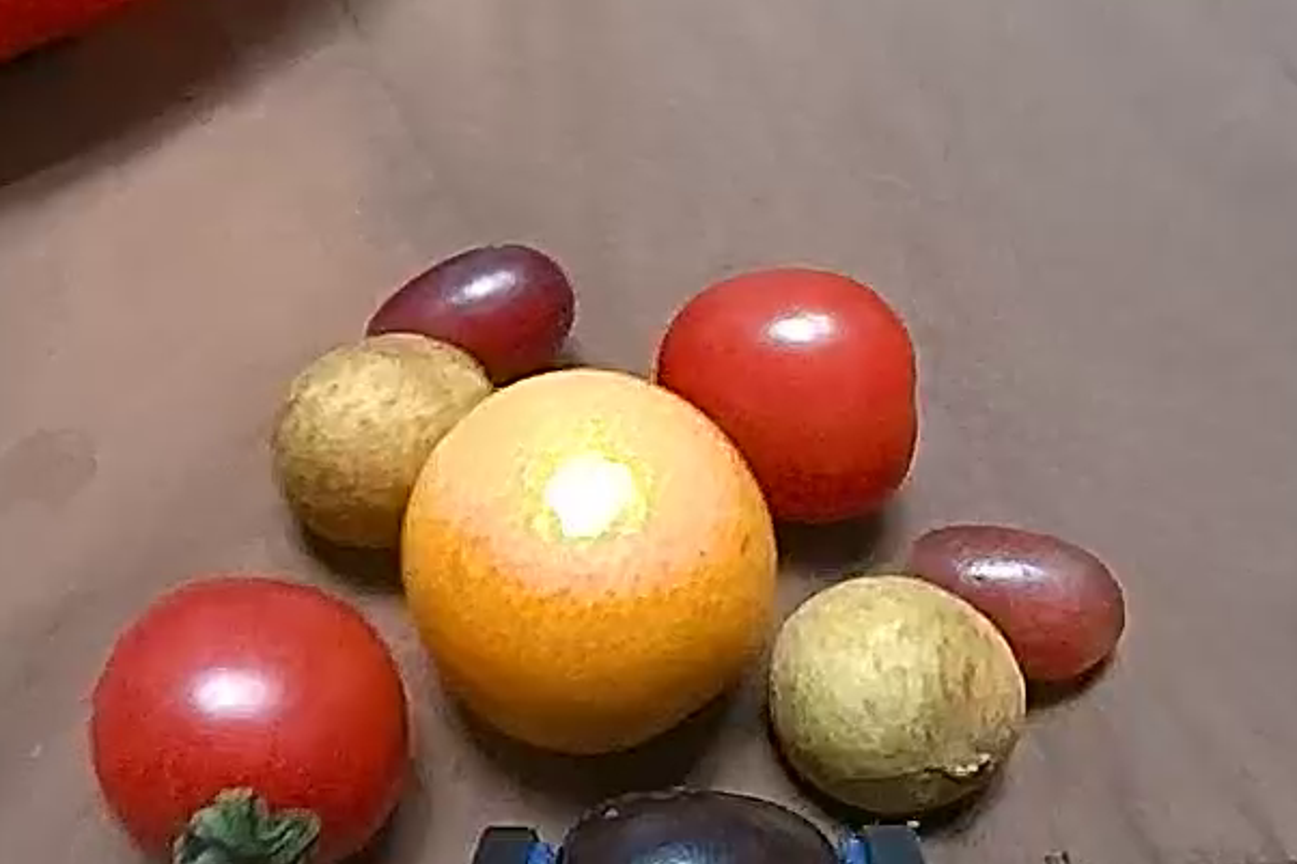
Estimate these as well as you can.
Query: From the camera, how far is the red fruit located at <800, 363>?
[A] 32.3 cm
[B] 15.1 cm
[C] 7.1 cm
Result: B
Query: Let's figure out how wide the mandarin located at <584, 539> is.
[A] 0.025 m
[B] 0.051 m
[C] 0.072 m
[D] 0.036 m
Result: D
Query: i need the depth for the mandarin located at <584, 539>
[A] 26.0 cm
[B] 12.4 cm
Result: B
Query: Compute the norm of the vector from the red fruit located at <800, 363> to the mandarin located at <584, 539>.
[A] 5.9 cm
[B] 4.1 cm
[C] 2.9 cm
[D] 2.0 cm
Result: B
